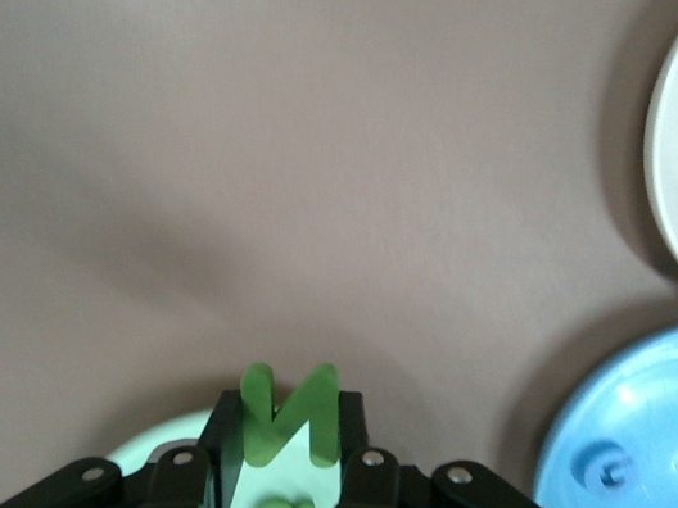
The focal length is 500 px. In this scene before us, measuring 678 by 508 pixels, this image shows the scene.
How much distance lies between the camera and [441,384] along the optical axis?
0.903 feet

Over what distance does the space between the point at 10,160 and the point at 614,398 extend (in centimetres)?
33.2

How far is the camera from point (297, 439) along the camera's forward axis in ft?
0.87

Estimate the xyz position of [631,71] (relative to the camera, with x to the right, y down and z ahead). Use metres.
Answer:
(0.146, -0.092, 0.252)

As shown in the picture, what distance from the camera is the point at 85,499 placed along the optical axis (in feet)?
0.33

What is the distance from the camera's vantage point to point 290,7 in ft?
0.74

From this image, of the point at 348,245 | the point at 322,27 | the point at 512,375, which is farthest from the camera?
the point at 512,375

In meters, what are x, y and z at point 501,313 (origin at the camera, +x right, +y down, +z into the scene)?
(0.087, 0.032, 0.271)

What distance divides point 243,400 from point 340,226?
0.392 feet

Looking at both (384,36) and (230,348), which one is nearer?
(384,36)

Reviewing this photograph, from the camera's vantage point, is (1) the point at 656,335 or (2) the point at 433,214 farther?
(1) the point at 656,335

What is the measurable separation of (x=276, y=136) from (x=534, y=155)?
130 millimetres

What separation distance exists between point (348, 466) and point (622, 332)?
0.747ft

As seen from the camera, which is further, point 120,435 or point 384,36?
point 120,435

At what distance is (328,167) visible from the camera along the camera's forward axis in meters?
0.24

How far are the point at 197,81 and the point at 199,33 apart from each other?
0.02 meters

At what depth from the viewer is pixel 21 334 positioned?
9.48 inches

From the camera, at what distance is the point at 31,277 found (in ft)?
0.77

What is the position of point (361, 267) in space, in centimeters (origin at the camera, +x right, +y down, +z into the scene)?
(1.1, 0.7, 25.6)

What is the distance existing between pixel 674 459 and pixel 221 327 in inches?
10.59

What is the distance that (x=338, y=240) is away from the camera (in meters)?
0.25

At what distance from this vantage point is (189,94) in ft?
0.75

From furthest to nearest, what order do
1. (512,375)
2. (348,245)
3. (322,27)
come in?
(512,375) → (348,245) → (322,27)
